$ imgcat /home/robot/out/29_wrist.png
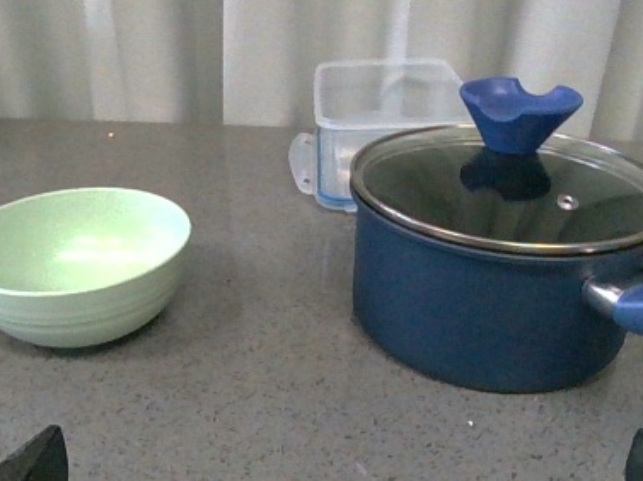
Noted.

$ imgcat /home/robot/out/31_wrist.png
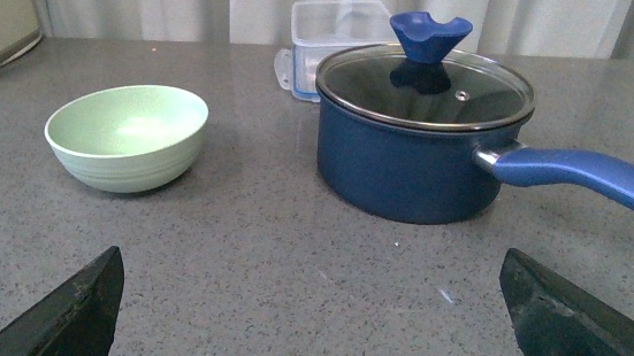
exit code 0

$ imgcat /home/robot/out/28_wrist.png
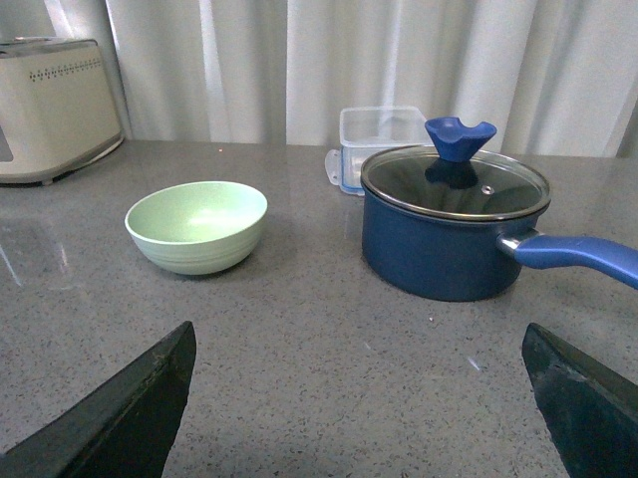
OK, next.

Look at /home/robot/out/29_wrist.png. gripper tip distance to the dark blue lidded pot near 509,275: 23cm.
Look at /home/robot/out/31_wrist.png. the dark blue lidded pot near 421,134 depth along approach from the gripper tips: 20cm.
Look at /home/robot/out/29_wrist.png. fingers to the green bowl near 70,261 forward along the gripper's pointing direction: 32cm.
